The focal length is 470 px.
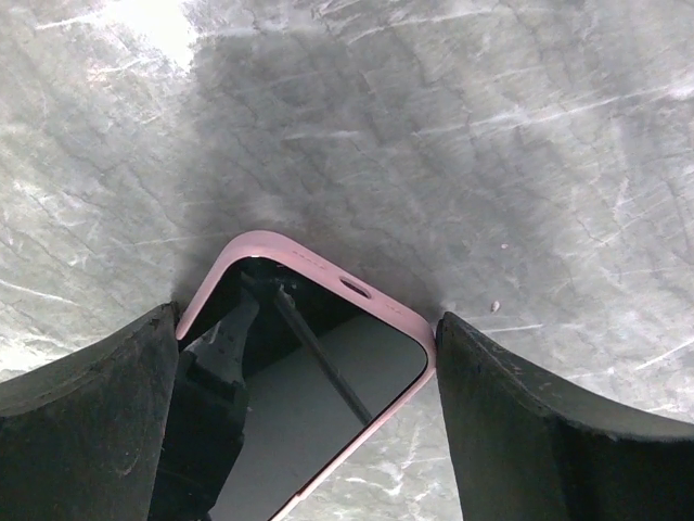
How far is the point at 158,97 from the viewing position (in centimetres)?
11.6

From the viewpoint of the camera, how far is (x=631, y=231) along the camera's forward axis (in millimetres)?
136

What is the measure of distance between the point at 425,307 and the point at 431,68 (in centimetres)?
7.2

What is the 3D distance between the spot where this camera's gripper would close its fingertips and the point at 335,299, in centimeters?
1.8

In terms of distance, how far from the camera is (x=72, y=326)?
0.155 metres

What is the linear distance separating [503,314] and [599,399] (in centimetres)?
7.0

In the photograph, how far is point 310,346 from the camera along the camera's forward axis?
5.60 inches

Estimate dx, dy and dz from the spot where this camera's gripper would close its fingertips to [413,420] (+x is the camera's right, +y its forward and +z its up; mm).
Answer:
(36, 29, -42)

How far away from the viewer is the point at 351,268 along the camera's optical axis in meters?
0.143

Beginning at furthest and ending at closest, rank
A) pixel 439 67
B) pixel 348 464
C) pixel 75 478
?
pixel 348 464
pixel 439 67
pixel 75 478

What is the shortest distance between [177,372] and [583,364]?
136 mm

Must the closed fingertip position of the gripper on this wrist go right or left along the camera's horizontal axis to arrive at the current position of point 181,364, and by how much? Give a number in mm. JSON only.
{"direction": "left", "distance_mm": 41}

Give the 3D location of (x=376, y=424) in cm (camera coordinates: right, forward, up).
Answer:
(1.0, 16.2, -5.7)

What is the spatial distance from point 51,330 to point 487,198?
149 millimetres

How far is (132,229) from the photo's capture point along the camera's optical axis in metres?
0.136

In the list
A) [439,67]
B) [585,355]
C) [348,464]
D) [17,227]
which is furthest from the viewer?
[348,464]

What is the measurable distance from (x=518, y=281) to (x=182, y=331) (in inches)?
4.07

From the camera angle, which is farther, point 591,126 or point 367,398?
point 367,398

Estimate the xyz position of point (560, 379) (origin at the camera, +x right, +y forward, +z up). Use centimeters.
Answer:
(4.2, 9.3, -2.3)

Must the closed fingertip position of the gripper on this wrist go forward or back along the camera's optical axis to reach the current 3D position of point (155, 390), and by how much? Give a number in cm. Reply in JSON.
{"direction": "back", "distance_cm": 2.9}

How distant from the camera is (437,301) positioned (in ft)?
0.489

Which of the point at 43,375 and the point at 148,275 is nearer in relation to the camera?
the point at 43,375

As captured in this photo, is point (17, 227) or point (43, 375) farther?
point (17, 227)

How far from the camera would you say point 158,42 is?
0.110 meters

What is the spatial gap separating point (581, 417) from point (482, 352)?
0.126 ft

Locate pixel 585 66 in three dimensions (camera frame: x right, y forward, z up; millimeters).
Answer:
(57, 113, 46)

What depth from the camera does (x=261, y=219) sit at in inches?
5.28
